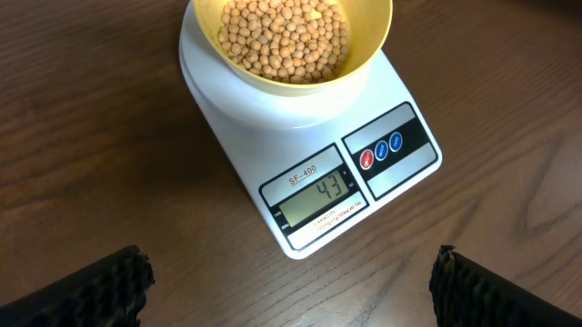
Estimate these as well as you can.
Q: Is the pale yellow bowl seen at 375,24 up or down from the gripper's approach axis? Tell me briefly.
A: Go up.
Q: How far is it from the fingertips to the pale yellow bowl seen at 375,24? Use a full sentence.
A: From the fingertips, the distance to the pale yellow bowl seen at 375,24 comes to 0.164 m.
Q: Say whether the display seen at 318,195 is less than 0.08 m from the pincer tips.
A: No
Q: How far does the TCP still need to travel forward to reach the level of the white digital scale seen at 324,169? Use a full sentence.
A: The forward offset of the white digital scale seen at 324,169 from the gripper's fingertips along the gripper's axis is 0.126 m.
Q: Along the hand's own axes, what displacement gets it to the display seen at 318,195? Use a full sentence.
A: Move the gripper 0.019 m to the right, 0.046 m down and 0.116 m forward.
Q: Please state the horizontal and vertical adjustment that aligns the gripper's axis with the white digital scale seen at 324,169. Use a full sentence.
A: The gripper should go 0.023 m to the right and 0.029 m down.
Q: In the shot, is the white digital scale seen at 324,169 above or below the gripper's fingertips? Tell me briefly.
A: The white digital scale seen at 324,169 appears above the gripper's fingertips in the shot.
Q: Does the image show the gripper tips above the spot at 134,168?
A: No.
